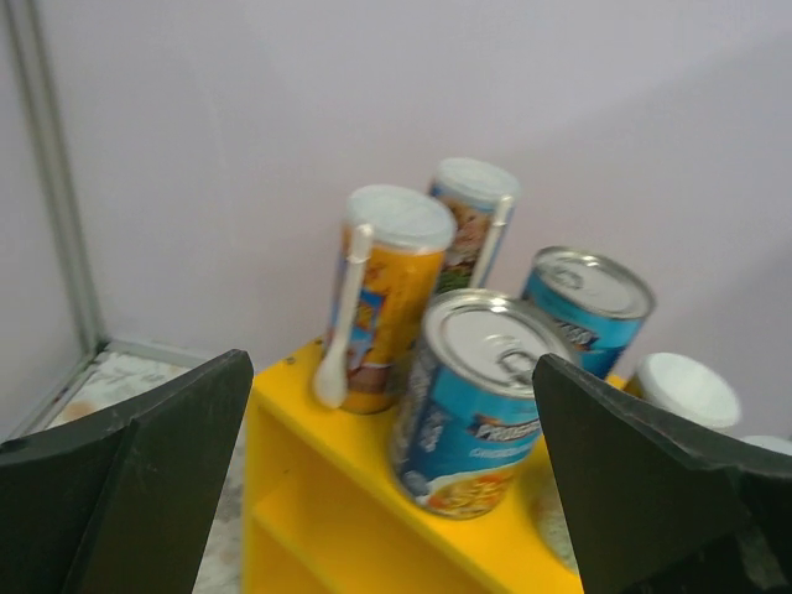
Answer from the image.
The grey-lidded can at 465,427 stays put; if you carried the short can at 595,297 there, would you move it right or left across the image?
left
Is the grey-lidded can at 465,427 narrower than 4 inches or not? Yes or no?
Yes.
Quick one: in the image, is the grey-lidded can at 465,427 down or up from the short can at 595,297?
down
